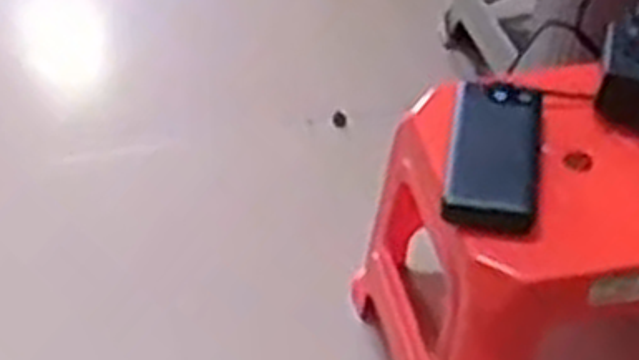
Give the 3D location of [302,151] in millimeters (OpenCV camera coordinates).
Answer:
(-18, -30, 1386)

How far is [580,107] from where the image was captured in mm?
1055

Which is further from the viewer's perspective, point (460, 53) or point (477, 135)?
point (460, 53)

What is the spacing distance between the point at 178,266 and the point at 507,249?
494 mm

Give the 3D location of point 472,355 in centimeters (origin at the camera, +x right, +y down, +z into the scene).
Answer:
(12.1, 13.9, 102.6)

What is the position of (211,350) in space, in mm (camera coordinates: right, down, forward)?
(-106, 169, 1271)

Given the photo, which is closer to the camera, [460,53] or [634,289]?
[634,289]

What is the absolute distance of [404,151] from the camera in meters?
1.092

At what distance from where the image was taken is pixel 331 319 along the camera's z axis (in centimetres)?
124.0

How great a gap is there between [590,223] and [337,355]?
0.320 meters

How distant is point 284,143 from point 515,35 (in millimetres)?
283

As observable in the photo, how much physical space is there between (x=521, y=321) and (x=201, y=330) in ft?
1.283

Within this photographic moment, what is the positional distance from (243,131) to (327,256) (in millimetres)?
235

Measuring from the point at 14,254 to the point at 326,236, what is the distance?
32.4 centimetres

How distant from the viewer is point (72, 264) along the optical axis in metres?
1.337

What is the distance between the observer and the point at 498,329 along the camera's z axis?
1013mm

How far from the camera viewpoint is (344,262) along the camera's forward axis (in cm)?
127.4

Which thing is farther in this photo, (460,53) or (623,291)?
(460,53)

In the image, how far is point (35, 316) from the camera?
129.9 centimetres

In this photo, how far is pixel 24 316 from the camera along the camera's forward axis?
1295mm

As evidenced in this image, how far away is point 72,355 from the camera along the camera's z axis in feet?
4.247
